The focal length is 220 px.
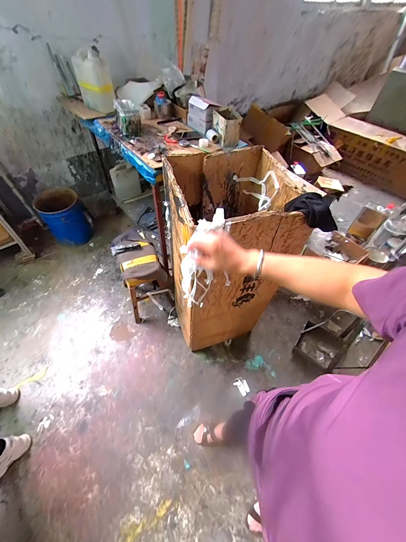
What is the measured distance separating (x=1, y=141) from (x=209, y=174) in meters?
1.40

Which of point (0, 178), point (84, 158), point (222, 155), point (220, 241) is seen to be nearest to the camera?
point (220, 241)

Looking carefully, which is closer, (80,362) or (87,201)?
(80,362)

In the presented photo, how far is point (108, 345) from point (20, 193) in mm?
1256

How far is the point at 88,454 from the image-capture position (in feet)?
3.35

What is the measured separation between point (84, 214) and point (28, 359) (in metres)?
1.06

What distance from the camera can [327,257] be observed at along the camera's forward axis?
65.51 inches

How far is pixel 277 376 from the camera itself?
1.25 metres

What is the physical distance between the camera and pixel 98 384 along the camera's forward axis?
1.20m

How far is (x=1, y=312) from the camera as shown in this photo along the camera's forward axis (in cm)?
141.2

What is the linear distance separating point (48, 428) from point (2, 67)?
1.89 metres

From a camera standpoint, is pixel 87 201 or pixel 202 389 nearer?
pixel 202 389

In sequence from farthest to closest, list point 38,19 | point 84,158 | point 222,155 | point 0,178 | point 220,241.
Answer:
point 84,158
point 0,178
point 38,19
point 222,155
point 220,241

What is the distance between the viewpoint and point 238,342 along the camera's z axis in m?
1.34

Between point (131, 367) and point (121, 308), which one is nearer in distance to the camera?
point (131, 367)

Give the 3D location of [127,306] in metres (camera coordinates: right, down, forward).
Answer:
(-0.500, 0.238, 1.486)

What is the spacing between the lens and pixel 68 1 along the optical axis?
3.956ft

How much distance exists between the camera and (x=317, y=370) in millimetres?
1284

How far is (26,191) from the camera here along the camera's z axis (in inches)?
65.28

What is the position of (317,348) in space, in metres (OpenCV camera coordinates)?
(0.688, 0.467, 1.348)

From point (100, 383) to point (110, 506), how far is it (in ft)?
1.61

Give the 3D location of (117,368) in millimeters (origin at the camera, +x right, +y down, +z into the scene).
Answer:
(-472, 535, 1235)

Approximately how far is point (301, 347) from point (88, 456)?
121.9 cm
